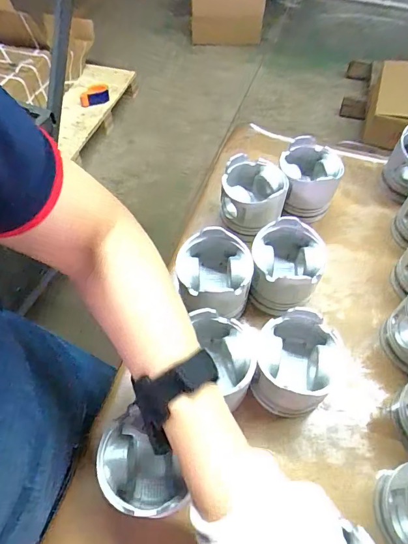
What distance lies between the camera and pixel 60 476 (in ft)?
1.207

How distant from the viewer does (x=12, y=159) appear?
0.212m

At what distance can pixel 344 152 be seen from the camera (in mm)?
673

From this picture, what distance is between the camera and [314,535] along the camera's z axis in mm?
283

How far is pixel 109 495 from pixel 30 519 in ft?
0.201

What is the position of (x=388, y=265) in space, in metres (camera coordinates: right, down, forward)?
(0.270, -0.010, 0.563)

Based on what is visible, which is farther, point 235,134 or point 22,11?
point 22,11

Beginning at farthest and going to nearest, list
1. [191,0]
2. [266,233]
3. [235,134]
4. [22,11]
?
[191,0] > [22,11] > [235,134] > [266,233]

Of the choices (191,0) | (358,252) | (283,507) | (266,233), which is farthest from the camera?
(191,0)

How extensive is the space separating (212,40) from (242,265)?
222.6 cm

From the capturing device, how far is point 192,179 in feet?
5.403

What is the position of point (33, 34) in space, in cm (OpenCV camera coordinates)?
(-70.6, -98.4, 158.7)

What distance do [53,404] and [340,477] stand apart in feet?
1.006

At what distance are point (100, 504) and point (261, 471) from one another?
0.641 feet

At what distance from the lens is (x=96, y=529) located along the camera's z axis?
0.371 m

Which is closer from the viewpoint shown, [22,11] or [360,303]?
[360,303]

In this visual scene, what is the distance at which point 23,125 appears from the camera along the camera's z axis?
22.3 cm

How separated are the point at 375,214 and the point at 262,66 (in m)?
1.972

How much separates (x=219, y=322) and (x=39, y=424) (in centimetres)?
19.7

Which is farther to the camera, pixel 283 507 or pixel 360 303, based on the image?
pixel 360 303

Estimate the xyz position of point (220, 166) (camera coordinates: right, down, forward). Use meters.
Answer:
(0.029, -0.182, 0.660)

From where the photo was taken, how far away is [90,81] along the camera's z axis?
1836mm

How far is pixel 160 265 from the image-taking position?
31.2 centimetres
